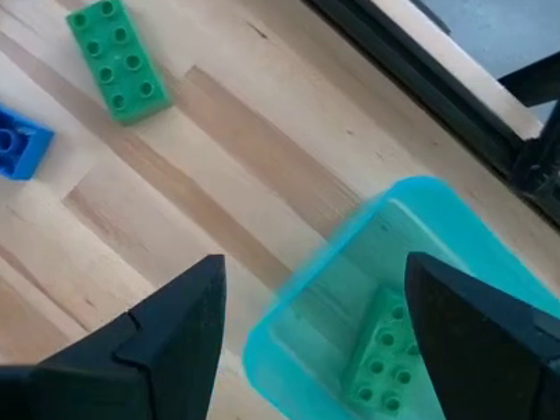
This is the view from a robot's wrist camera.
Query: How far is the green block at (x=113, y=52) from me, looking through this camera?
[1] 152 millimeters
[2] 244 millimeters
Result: [2]
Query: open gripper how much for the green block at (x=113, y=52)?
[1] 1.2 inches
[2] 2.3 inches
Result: [1]
